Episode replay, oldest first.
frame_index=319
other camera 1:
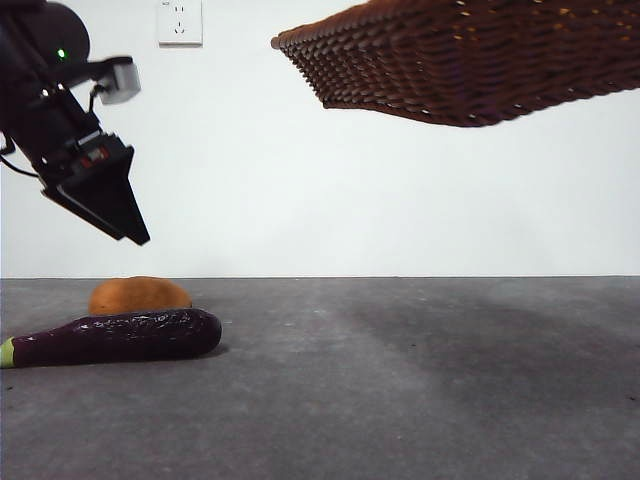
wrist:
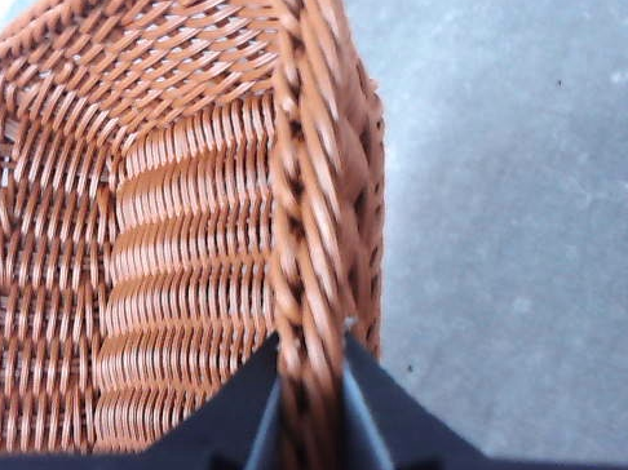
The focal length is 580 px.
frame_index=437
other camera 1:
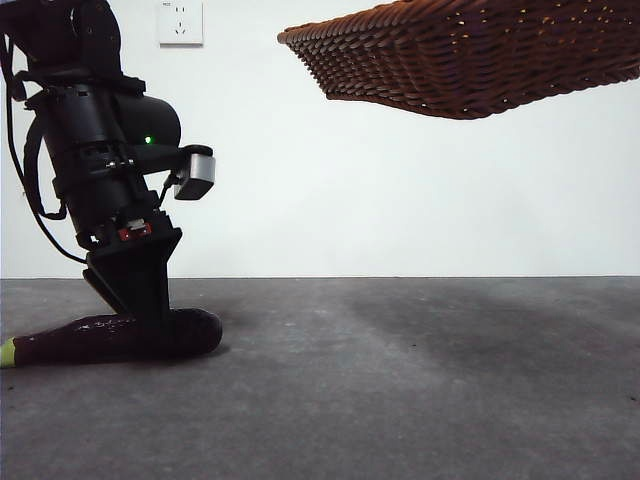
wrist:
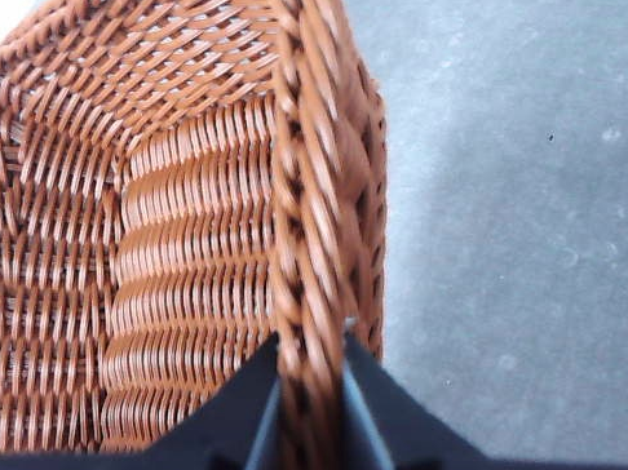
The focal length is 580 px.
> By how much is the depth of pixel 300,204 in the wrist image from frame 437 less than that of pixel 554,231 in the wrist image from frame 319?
26.5 cm
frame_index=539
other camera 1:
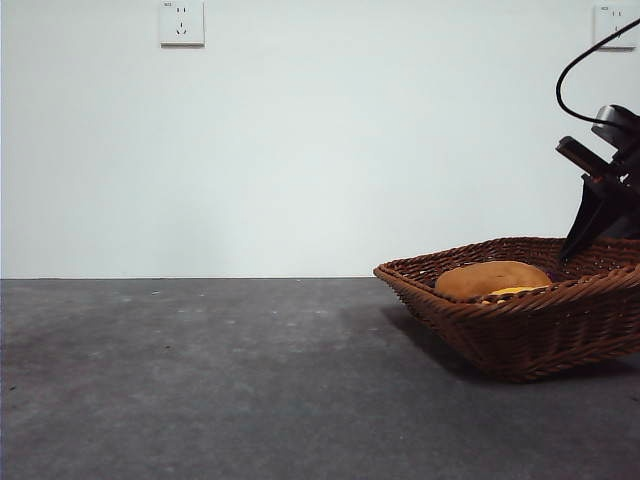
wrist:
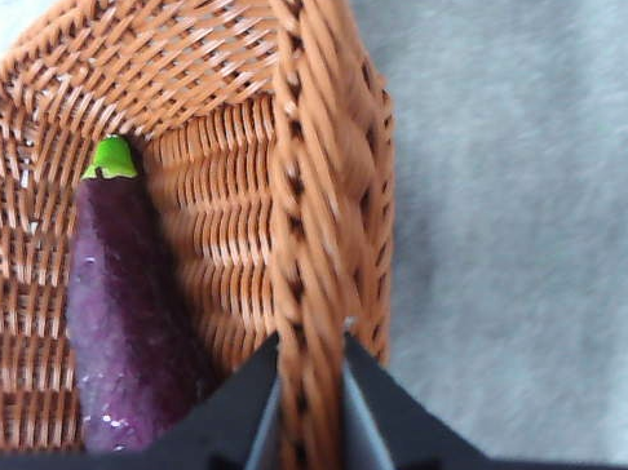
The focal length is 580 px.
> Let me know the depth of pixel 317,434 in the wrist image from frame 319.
10.8 cm
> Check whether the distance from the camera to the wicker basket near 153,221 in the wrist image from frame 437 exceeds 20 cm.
yes
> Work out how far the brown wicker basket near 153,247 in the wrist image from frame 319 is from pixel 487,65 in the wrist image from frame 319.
32.2 cm
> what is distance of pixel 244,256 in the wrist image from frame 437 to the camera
22.0 cm
